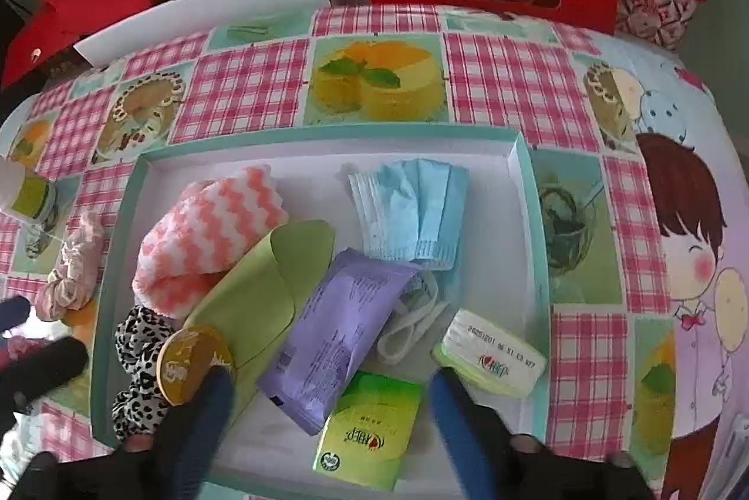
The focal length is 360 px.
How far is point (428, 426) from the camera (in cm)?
19.2
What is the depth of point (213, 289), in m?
0.201
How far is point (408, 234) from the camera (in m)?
0.197
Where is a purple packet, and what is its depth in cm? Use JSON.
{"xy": [343, 318], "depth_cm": 18.9}
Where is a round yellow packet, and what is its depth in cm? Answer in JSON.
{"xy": [189, 353], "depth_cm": 19.3}
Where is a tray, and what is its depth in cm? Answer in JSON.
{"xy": [264, 456], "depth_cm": 20.7}
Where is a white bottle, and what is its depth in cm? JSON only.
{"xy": [26, 197], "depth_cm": 28.0}
